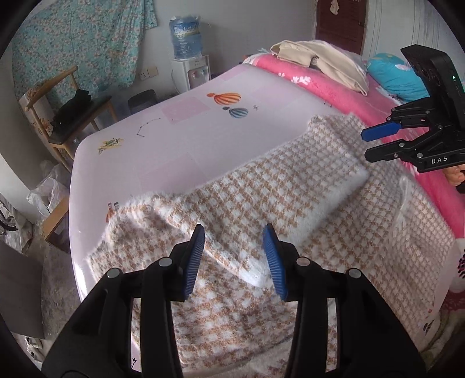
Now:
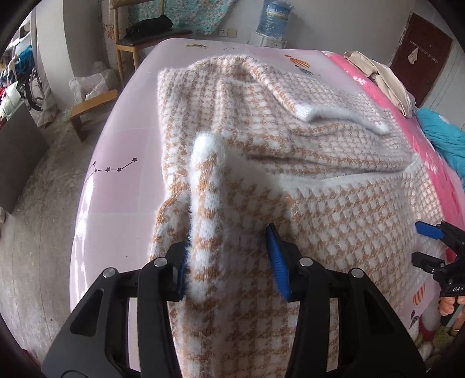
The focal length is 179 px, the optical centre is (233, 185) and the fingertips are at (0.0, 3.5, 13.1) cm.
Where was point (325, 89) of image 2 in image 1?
[270, 182]
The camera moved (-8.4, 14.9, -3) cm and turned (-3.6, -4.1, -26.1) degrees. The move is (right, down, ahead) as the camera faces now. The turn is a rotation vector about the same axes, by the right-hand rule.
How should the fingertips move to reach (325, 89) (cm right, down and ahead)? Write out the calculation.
Same point in image 1: (270, 182)
Lens distortion: too large to triangulate
Depth by eye ≈ 21.3 cm
Right of the camera ≈ 13.6 cm
Down from the camera ≈ -14.2 cm
From the fingertips = (right, down, depth) - fingertips = (13.6, -14.2, 21.3) - (0.0, 3.5, 13.1) = (13.6, -17.7, 8.2) cm
Would closing now pinch that exact spot? no
